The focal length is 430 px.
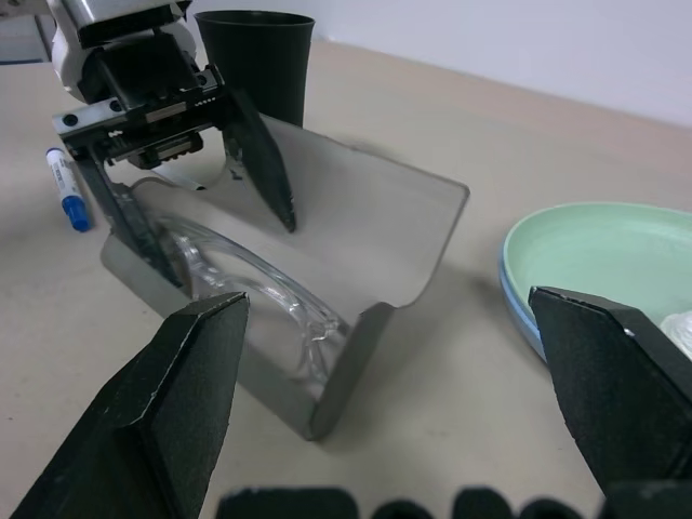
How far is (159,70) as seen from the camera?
7.46 inches

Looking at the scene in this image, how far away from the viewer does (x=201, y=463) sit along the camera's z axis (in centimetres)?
7.4

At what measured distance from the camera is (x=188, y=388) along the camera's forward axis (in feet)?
0.227

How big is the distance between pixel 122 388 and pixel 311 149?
186 mm

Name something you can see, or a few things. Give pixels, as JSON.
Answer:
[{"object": "case", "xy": [416, 243]}, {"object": "glasses", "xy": [258, 297]}]

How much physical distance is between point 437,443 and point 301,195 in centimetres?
13.7

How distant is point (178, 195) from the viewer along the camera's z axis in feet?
0.760

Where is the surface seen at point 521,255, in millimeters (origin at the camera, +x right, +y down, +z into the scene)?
(101, -1, 238)

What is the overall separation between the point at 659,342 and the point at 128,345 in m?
0.204

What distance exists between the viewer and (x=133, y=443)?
0.058m

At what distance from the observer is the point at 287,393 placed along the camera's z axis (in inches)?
6.41

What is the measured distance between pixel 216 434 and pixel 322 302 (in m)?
0.111

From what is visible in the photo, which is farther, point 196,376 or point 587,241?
point 587,241

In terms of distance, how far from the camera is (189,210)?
0.733 ft

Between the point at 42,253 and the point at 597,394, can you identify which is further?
the point at 42,253

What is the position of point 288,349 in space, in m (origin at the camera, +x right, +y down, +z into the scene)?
(-0.021, 0.037, 0.173)

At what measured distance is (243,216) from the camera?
22.8 cm

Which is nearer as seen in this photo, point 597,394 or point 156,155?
point 597,394
